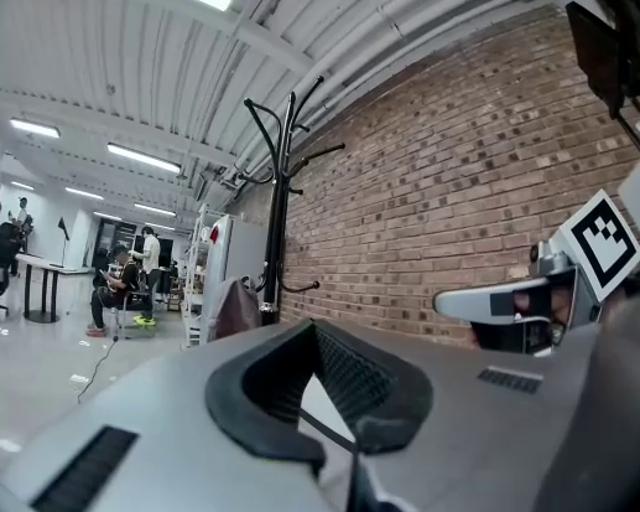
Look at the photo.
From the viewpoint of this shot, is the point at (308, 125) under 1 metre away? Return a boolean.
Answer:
False
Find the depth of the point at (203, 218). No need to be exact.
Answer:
2.6 metres
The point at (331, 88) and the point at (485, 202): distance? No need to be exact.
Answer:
1.4 metres
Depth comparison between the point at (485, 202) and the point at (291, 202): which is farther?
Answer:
The point at (291, 202)
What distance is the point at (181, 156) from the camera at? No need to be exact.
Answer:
2.4 metres
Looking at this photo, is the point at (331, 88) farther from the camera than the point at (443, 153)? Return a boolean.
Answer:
True
